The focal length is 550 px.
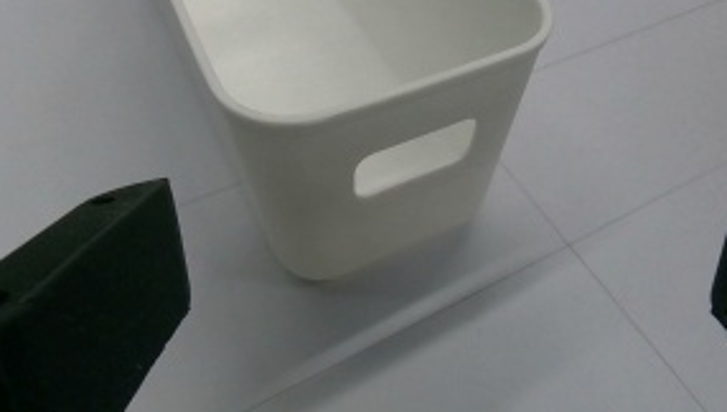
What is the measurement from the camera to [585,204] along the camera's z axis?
9.10 inches

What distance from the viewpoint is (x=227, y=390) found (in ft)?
0.620

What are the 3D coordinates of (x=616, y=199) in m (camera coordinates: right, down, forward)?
(0.111, -0.003, 0.233)

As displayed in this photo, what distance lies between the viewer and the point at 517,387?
0.186 metres

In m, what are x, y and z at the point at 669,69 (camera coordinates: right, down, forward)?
(0.161, -0.072, 0.281)

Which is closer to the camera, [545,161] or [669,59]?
[545,161]

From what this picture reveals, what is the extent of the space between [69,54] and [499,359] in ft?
0.834

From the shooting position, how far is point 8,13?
1.025 feet

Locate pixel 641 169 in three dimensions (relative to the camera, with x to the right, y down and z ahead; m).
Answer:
(0.127, -0.017, 0.242)

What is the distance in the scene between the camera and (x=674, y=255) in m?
0.215

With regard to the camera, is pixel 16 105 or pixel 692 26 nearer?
pixel 16 105

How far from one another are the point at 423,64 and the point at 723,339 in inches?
6.46

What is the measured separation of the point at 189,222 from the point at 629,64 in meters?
0.231

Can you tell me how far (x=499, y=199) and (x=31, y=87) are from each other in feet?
0.739

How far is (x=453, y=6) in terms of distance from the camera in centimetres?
20.3

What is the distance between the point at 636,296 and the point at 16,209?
0.251 metres

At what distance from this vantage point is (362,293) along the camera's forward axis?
21.0 centimetres

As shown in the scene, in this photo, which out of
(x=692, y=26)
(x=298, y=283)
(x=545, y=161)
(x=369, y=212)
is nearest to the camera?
(x=369, y=212)

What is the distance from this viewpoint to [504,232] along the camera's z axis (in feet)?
0.735

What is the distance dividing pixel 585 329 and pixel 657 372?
29mm

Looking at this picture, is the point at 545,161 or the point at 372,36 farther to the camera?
the point at 372,36

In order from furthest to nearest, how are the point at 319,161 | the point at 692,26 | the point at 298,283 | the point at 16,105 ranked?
the point at 692,26 > the point at 16,105 > the point at 298,283 > the point at 319,161

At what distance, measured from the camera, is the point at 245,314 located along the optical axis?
0.676 ft
